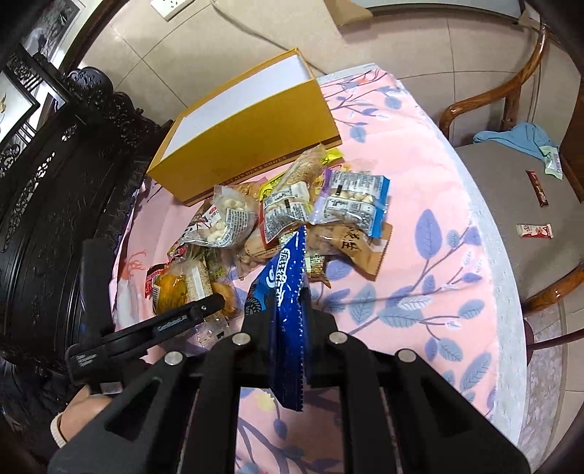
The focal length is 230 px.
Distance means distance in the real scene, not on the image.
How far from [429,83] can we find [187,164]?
68.5 cm

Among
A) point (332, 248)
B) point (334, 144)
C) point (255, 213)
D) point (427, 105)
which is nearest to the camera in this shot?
point (332, 248)

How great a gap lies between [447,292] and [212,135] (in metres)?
0.35

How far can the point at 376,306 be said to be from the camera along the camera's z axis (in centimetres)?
20.3

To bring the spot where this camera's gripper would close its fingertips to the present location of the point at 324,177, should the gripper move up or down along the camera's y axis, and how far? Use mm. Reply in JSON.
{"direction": "up", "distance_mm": 105}

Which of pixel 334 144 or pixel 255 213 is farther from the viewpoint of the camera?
pixel 334 144

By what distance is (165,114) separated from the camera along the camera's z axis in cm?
53.8

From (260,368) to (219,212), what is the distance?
224mm

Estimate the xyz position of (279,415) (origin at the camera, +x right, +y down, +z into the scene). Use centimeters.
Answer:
(-1.1, 19.1, 18.8)

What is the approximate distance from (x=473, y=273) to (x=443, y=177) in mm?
125

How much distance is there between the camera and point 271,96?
243 millimetres

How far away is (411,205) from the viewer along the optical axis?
0.755 feet

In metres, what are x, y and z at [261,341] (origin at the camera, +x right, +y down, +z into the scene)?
(-0.011, 0.040, 0.082)

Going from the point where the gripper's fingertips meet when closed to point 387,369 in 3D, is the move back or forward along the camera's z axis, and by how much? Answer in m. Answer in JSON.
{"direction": "back", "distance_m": 0.063}

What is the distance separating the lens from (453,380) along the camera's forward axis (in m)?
0.13

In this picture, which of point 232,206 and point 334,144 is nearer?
point 232,206

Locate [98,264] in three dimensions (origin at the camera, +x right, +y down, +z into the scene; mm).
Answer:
(-152, 21, 129)

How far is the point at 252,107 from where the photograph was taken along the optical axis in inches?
10.03

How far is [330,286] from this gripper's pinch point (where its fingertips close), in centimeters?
11.2

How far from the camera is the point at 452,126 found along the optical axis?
561mm

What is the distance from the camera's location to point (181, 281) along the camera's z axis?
0.998 feet

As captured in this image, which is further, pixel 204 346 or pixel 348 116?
pixel 348 116

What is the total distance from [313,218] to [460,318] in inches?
7.15

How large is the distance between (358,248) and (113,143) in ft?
2.38

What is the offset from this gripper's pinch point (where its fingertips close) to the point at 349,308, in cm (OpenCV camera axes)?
(5.9, 3.4, 8.5)

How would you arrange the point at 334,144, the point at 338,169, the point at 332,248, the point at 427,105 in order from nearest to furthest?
the point at 332,248, the point at 338,169, the point at 334,144, the point at 427,105

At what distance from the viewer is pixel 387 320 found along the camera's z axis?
192mm
